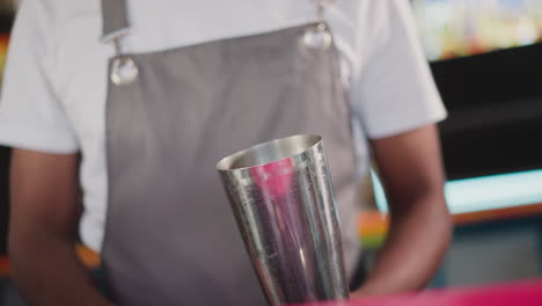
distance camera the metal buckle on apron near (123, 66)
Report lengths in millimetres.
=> 1108
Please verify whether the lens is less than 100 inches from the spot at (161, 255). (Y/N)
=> Y
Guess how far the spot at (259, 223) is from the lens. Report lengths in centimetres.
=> 75
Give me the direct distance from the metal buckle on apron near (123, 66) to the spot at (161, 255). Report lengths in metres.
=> 0.24
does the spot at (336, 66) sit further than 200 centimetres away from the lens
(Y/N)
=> N
